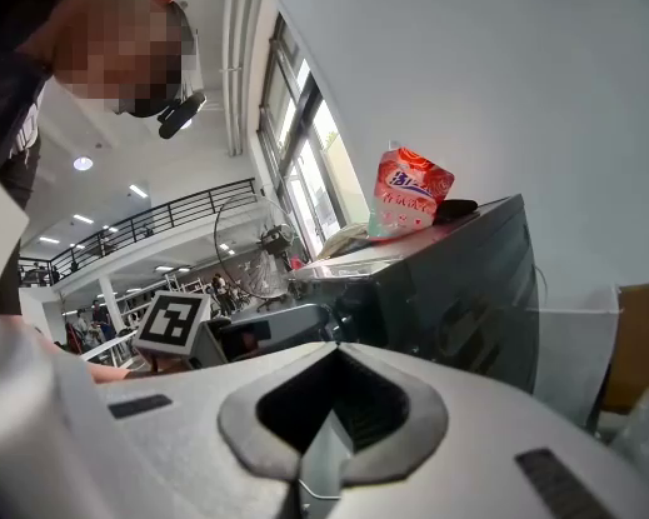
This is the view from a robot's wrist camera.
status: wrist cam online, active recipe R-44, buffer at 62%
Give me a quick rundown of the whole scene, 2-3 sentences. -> A low, tilted view from a gripper inside a tall, bright indoor space with big windows and an upper level with a dark railing. A red and white pouch sits on top of a dark, boxy unit by a plain wall. A person with a blurred face leans in at the upper left, near a cube with a black and white marker.
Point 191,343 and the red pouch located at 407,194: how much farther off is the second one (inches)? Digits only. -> 9.9
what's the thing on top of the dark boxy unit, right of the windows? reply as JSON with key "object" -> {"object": "red and white pouch"}
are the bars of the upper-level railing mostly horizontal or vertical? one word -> Horizontal
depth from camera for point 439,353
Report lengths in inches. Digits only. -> 6.0
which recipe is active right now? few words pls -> Recipe R-44
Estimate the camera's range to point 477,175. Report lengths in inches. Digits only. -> 22.0
